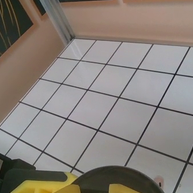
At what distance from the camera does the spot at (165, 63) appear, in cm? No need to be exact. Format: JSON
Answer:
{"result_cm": 58}
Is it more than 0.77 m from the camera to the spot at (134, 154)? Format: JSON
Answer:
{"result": false}
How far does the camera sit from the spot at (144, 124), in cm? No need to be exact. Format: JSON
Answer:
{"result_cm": 48}
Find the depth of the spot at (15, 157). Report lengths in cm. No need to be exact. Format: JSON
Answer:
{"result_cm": 55}
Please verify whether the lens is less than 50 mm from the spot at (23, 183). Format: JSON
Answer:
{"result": false}
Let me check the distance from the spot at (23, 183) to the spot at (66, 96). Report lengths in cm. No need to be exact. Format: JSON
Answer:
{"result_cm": 51}
